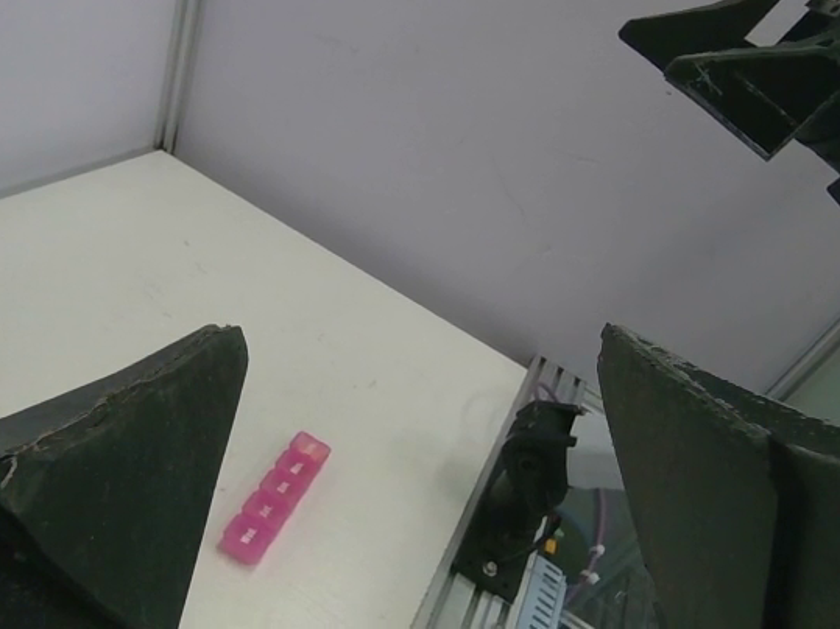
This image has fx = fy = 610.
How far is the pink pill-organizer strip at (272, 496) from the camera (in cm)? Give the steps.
True size ~ 3.8 cm
Edges: (259, 487), (292, 510)
Size in pixels = sqrt((292 - 259)**2 + (510 - 487)**2) = 40 px
Distance from the camera = focal length * true size / size in pixels = 610 * 3.8 / 40 = 58.0 cm
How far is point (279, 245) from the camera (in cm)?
92.1
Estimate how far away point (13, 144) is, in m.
0.795
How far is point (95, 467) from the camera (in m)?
0.083
